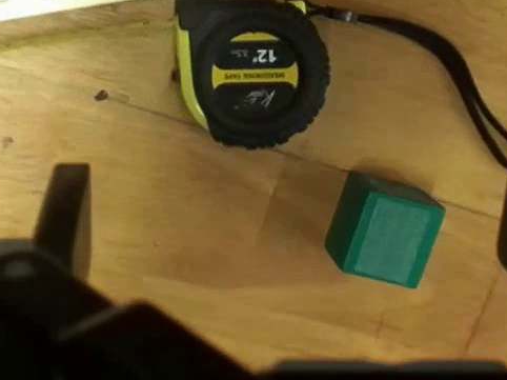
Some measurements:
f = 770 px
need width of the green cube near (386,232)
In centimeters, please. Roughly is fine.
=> That'd be about 4 centimeters.
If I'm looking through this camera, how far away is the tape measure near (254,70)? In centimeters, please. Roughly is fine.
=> Estimated at 30 centimeters.
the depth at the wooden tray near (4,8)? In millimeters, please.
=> The camera is 318 millimeters from the wooden tray near (4,8).
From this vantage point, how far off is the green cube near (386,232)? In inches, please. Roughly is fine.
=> Around 13 inches.
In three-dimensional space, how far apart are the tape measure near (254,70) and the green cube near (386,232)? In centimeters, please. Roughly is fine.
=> About 9 centimeters apart.
